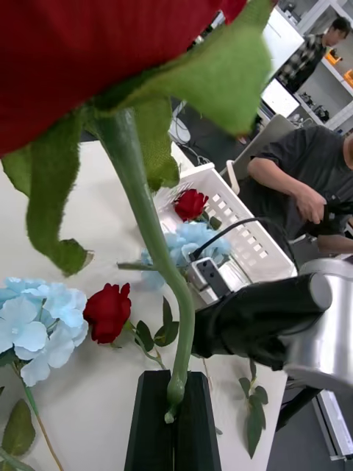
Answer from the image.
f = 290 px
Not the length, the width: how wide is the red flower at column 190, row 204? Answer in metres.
0.081 metres

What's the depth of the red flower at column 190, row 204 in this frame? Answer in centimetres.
70.6 centimetres

